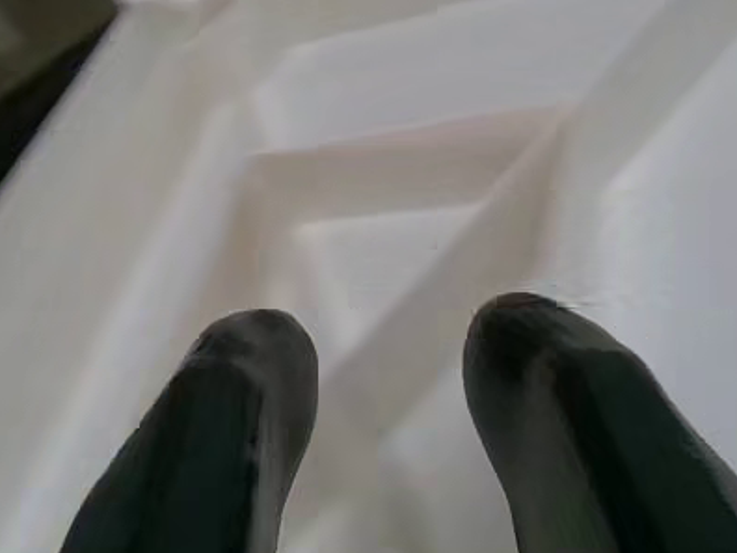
[request] Nearer to camera: the spot at pixel (492, 447), or the spot at pixel (669, 412)?
[reply] spot at pixel (669, 412)
[request] Which sits closer to the camera, the spot at pixel (116, 477) or the spot at pixel (484, 313), in this frame?
[reply] spot at pixel (116, 477)
[request] depth of the spot at pixel (283, 485)
[inches] Leave out the unit.
[reply] 3
[request] distance from camera to the spot at pixel (507, 334)? [inches] Leave out the unit.
[reply] 4
[request] Judging from the image, how far is the spot at pixel (728, 475) from the spot at pixel (116, 477)? [inches] Leave out the unit.
[reply] 2
